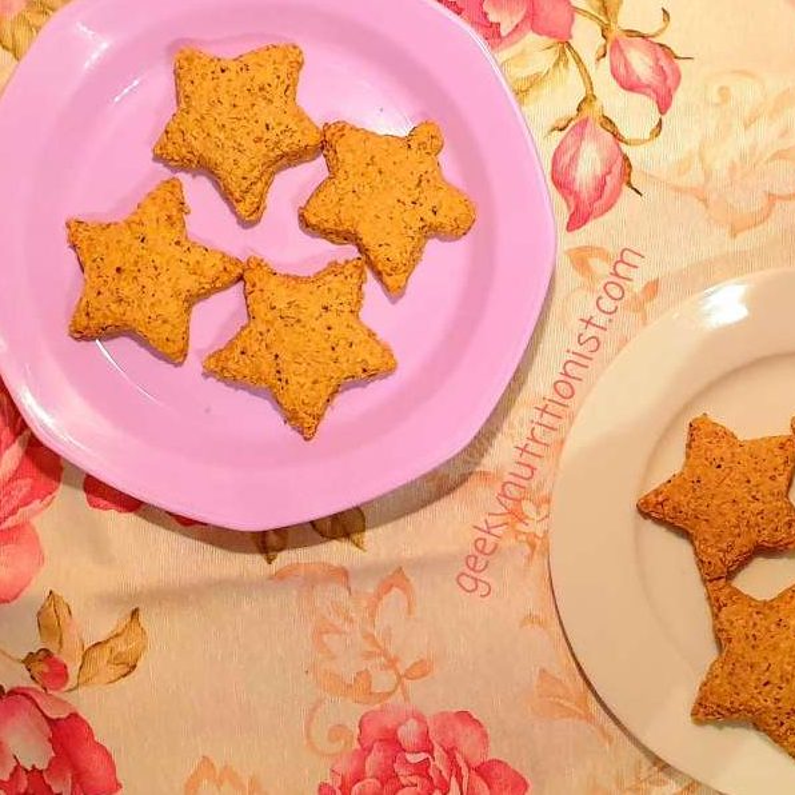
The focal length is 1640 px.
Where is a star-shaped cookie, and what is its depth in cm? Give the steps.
Pixel: (303, 339)
Opposite edges: (244, 383), (364, 280)
Size in pixels = √((364 - 244)² + (383 - 280)²) = 158 px
Physical size ≈ 5.3 cm
Distance = focal length · physical size / size in pixels = 1640 · 5.3 / 158 = 55.0 cm
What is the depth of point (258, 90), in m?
0.552
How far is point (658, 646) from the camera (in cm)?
55.7
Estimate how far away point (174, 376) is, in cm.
56.9
